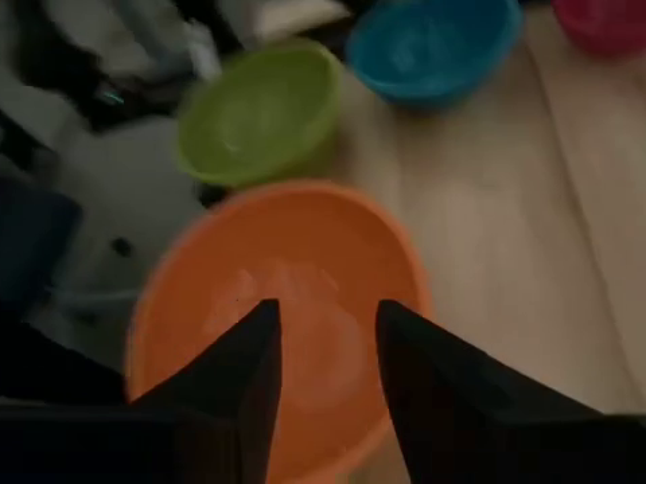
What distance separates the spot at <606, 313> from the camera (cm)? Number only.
32.7
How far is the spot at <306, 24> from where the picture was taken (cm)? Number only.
62.3
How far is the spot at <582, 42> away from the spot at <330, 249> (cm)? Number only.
31.1
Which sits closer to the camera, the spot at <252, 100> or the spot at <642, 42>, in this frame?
spot at <642, 42>
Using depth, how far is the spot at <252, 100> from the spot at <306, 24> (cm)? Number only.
17.9
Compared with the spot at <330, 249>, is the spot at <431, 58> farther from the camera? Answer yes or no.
Yes.
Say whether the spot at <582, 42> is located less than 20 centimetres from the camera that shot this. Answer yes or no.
No.
